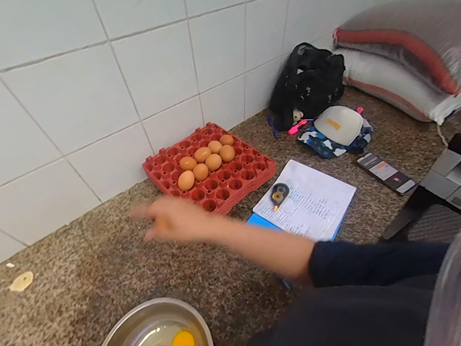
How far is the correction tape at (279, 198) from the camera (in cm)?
67.0
